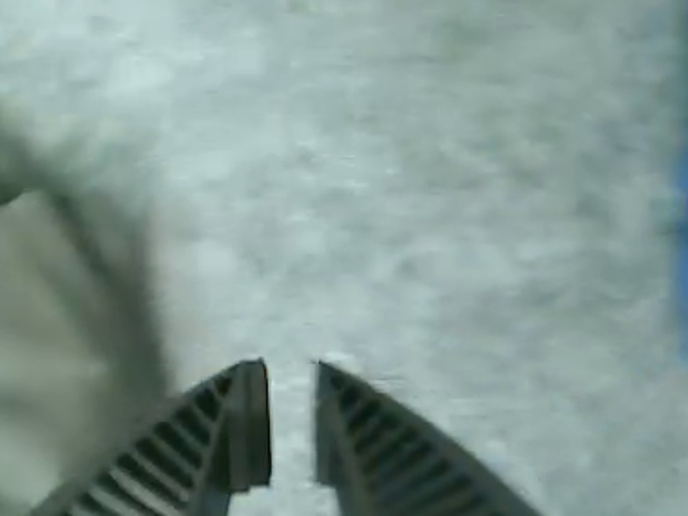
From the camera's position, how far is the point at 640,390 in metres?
0.255

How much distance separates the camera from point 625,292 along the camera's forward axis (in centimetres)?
25.0

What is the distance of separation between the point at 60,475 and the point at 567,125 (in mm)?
174

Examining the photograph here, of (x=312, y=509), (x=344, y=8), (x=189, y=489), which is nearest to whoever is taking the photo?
(x=189, y=489)

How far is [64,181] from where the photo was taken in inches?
9.78

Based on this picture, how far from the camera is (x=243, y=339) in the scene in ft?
0.837

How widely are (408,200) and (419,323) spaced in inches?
1.51

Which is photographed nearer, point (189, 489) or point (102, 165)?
point (189, 489)

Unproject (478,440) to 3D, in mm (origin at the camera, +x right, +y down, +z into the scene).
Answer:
(42, 57, 259)

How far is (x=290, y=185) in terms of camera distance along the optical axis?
248 mm

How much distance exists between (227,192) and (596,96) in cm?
11.3

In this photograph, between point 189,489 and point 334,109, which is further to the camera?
point 334,109

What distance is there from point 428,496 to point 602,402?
0.171m

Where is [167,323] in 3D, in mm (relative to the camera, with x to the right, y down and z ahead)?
(-55, 20, 255)

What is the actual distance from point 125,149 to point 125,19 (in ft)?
0.126

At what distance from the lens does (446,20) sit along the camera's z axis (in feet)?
0.784

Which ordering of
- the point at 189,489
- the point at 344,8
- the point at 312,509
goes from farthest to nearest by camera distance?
1. the point at 312,509
2. the point at 344,8
3. the point at 189,489

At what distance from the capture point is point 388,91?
242mm

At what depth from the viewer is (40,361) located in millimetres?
218

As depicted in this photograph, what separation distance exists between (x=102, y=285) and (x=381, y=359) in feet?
0.287

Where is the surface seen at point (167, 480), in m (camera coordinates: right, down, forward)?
(-0.022, 0.027, 0.100)

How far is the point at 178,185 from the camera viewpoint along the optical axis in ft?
0.814
